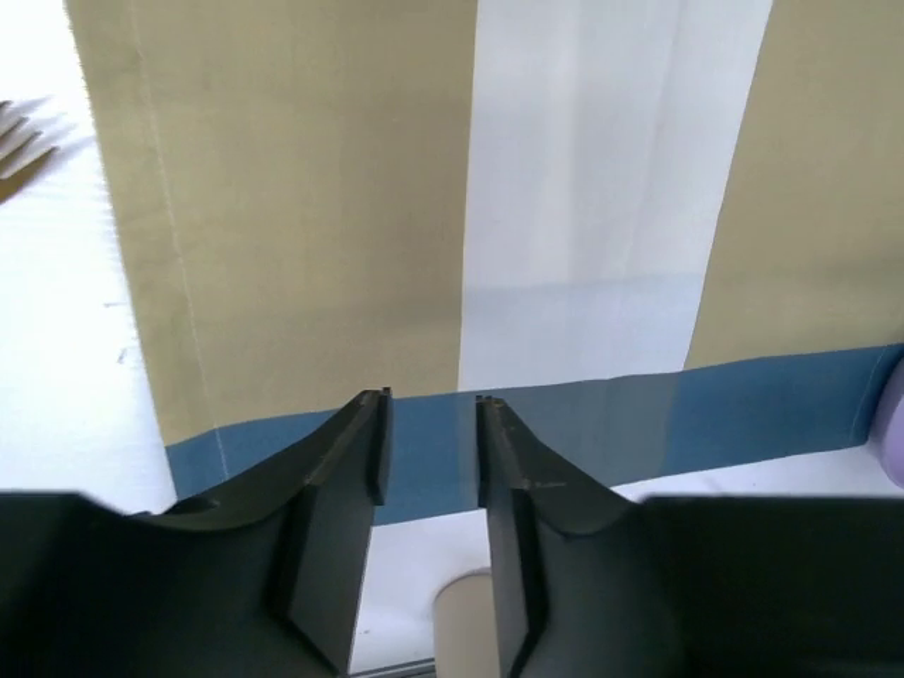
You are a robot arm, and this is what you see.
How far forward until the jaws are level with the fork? Approx. 93 mm.
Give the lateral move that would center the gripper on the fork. Left: 154 mm.
